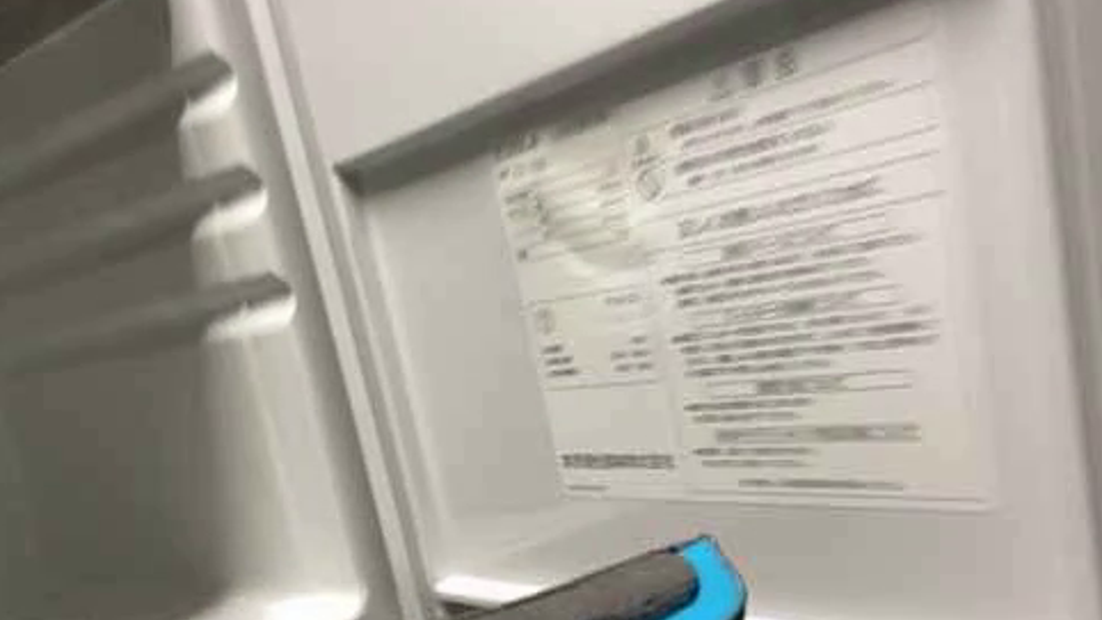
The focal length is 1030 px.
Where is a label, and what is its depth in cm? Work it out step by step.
Pixel: (744, 291)
Opposite edges: (710, 73), (767, 497)
Apparent size = sqrt((767 - 710)^2 + (497 - 73)^2) = 428 px
Physical size: about 11.9 cm
Distance = focal length * physical size / apparent size = 1030 * 11.9 / 428 = 28.6 cm
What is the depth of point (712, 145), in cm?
28.1
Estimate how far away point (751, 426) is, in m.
0.300
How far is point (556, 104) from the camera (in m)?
0.315
